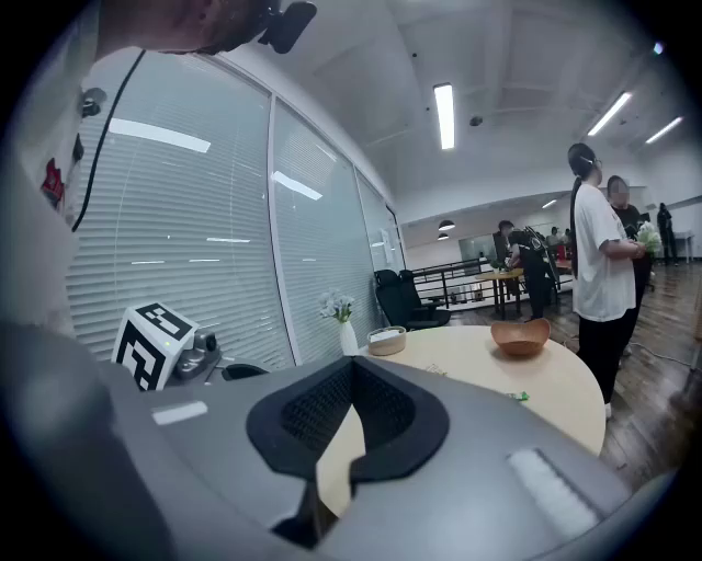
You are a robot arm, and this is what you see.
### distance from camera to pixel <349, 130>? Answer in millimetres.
1744 millimetres.

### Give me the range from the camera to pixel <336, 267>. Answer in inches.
41.4 inches.

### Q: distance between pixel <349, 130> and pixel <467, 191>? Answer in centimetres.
255.9 centimetres.

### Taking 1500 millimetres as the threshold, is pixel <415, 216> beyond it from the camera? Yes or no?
Yes.

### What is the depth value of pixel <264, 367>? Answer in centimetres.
17.6 centimetres.

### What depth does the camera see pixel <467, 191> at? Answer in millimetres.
2725 millimetres.

